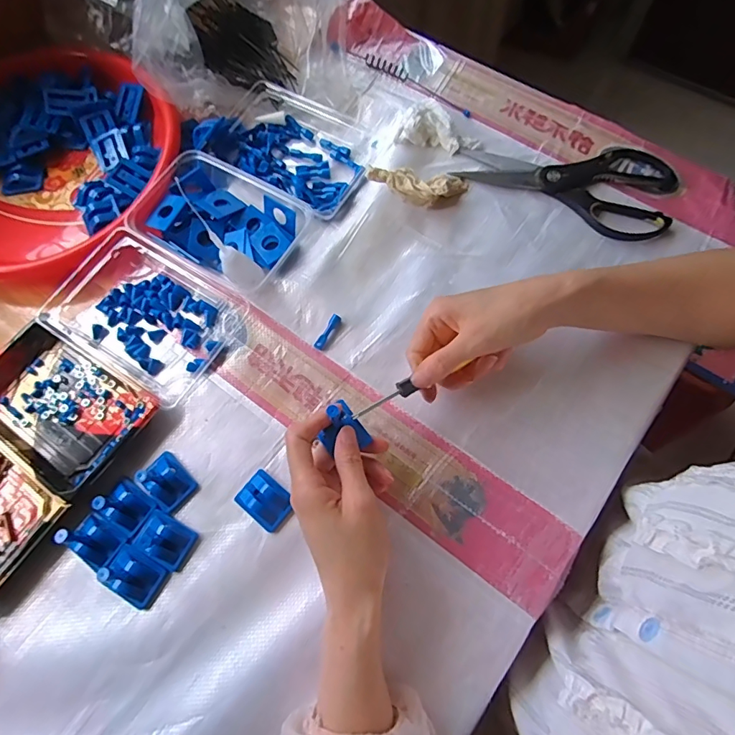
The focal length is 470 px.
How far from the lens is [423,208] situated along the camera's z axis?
49.3cm

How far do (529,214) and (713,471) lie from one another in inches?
11.39

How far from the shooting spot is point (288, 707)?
347 millimetres

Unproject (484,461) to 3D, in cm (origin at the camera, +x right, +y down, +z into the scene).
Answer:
(10.0, 8.1, 40.1)

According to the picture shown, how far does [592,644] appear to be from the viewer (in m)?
0.355

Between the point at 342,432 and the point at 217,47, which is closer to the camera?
the point at 342,432

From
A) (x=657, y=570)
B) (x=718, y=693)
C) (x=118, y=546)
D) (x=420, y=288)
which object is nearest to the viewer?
(x=718, y=693)

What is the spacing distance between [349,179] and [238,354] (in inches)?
9.20

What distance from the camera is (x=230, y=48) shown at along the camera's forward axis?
0.565m

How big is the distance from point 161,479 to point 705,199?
0.599 m

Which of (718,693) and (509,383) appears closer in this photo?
(718,693)

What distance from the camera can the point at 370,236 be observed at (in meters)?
0.488

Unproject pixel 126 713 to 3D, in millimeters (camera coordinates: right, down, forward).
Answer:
(-180, 259, 351)

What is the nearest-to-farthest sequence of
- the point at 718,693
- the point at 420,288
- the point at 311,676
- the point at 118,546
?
the point at 718,693 < the point at 311,676 < the point at 118,546 < the point at 420,288

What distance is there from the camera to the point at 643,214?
0.477m

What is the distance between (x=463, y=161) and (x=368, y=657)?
1.565 ft

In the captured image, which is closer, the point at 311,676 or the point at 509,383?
the point at 311,676

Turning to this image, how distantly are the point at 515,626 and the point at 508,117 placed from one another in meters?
0.516

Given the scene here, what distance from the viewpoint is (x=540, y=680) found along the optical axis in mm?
360

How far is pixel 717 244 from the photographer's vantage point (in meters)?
0.472

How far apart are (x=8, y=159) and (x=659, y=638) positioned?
74.2 cm

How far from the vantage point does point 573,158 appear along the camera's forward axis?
0.514 meters

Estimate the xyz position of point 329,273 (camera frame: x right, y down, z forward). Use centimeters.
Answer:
(-3.8, -9.5, 47.4)
